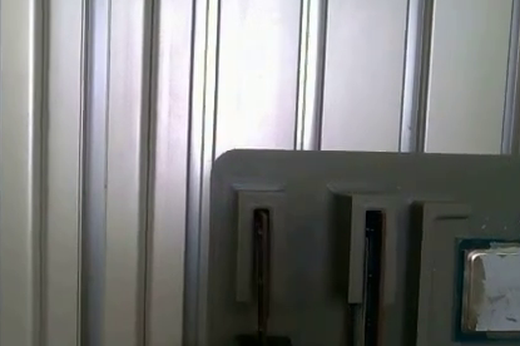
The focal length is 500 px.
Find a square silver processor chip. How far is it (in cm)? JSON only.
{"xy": [508, 276], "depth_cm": 16.8}
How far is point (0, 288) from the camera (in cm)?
18.5
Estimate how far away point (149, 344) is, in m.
0.19
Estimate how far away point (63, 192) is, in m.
0.18
